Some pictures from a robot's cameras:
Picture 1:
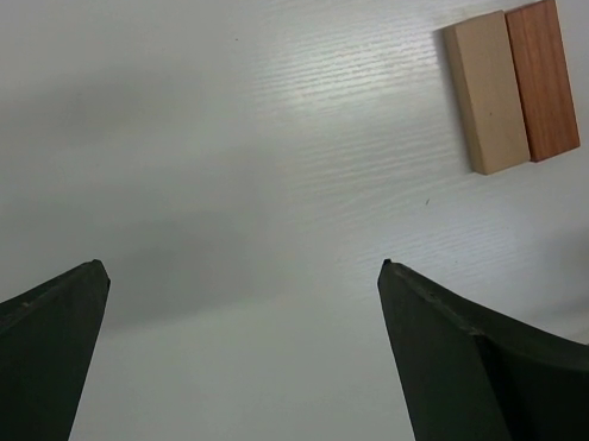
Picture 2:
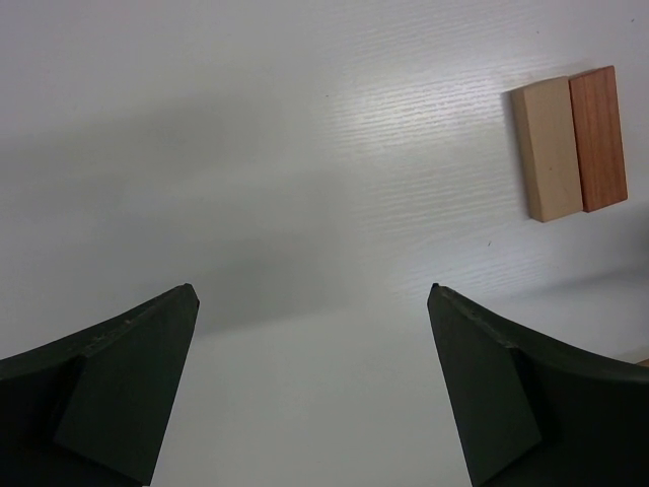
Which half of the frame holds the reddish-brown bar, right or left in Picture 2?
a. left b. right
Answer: b
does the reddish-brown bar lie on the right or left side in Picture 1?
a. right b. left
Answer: a
